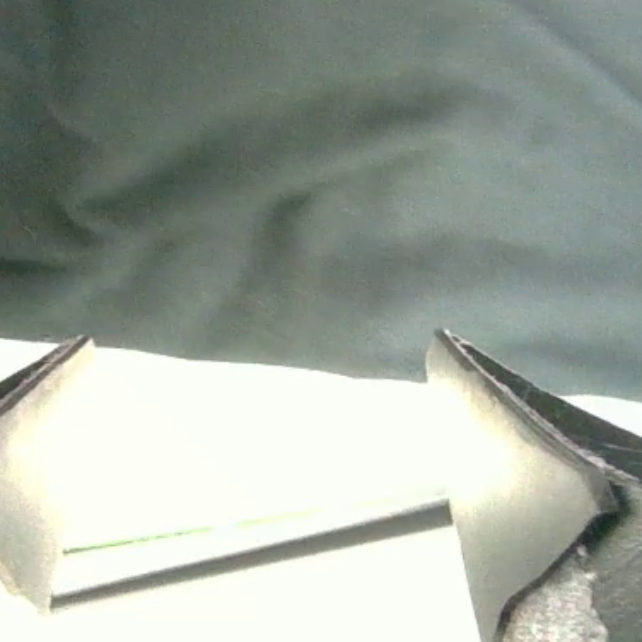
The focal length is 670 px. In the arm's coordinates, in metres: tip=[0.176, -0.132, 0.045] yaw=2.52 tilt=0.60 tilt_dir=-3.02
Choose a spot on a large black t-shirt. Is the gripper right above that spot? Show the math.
Large black t-shirt: at (303, 111)
Spot straight below the gripper: (201, 286)
Error right in the picture ≈ 0.031 m
Error up in the picture ≈ 0.042 m
Picture right, in the arm's axes = (cos(yaw), sin(yaw)) = (cos(2.52), sin(2.52)) = (-0.813, 0.582)
Picture up, in the arm's axes = (-sin(yaw), cos(yaw)) = (-0.582, -0.813)
Move = error right × picture right + error up × picture up = 0.031 × (-0.813, 0.582) + 0.042 × (-0.582, -0.813) = (-0.050, -0.016) m
Goal = tip + move = (0.176, -0.132) + (-0.050, -0.016) = (0.126, -0.148) m
Length of the move = √((-0.050)² + (-0.016)²) = 0.052 m
Lined up (within 0.02 m)? 0.052 ≥ 0.02, so no
